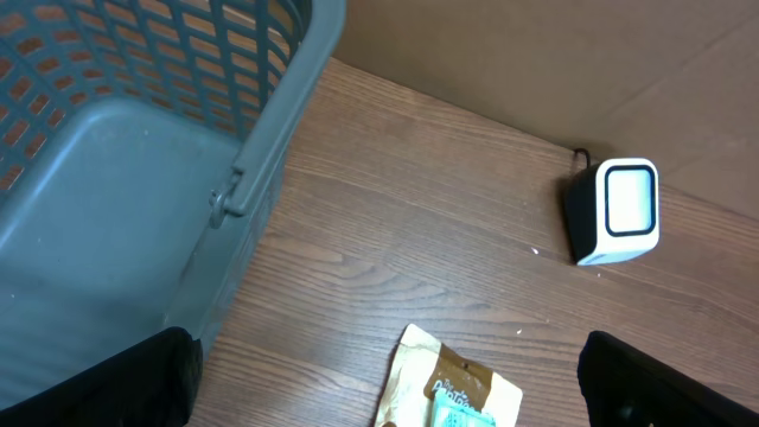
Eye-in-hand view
how far is the grey basket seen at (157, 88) away from the gripper tips
Tell me briefly. 40.6 cm in a straight line.
The gripper needs to line up with the crinkled packet seen at (431, 369); what side-to-side move does that take? Tell me briefly. 5.4 cm to the right, more or less.
For the tool to point directly at the crinkled packet seen at (431, 369), does it move up or down in the camera picture? Tell me briefly. Down, toward the crinkled packet seen at (431, 369).
how far ahead along the gripper direction is the crinkled packet seen at (431, 369)
Tell me briefly. Close to 22.9 cm.
